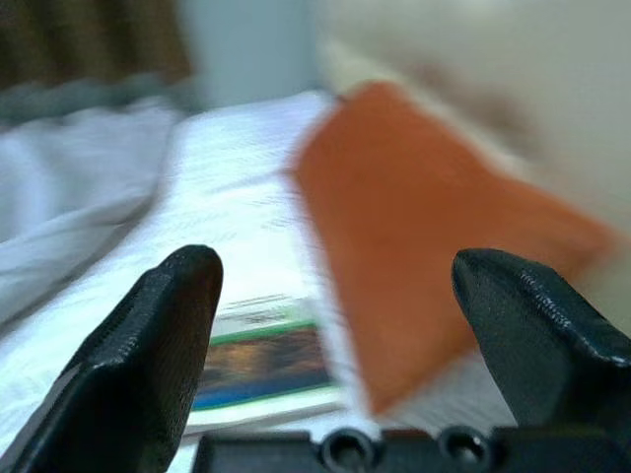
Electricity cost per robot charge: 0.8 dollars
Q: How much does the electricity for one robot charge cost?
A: The electricity for one charge costs 0.8 dollars.
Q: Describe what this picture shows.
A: A blurry view past two black gripper fingers shows an orange cushion, a book with a picture on its cover, and rumpled pale fabric on a white surface that looks like a bed.
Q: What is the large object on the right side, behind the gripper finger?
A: An orange cushion or pillow
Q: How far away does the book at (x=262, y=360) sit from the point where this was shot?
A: 427 mm
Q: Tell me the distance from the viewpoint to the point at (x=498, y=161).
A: 432 mm
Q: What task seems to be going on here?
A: The open gripper may be getting ready to pick something up or tidy the bed, but it isn't holding anything yet.
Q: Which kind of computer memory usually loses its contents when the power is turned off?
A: RAM
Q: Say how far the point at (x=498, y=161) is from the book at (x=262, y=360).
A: 334 mm
